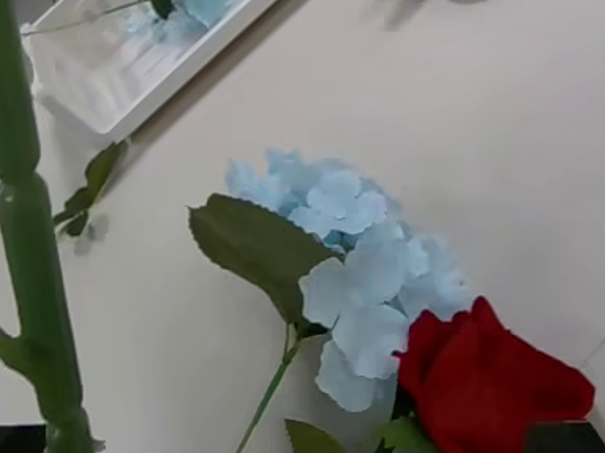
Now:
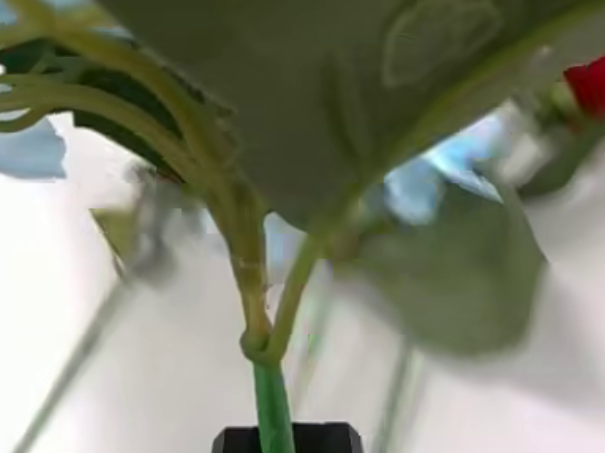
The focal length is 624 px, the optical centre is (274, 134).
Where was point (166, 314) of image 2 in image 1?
out of view
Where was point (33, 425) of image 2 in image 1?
out of view
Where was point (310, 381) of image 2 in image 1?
out of view
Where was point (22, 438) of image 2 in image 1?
out of view
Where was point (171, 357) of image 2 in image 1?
out of view
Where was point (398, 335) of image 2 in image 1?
out of view
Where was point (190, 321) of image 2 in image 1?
out of view
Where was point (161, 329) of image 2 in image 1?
out of view
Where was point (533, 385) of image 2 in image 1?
out of view
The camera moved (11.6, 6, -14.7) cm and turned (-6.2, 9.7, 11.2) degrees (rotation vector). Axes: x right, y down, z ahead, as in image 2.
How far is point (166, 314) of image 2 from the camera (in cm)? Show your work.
Same point in image 1: out of view, so can't triangulate
Depth by eye ≈ 44.0 cm
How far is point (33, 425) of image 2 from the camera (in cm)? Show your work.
Same point in image 1: out of view, so can't triangulate
Depth by eye ≈ 46.6 cm
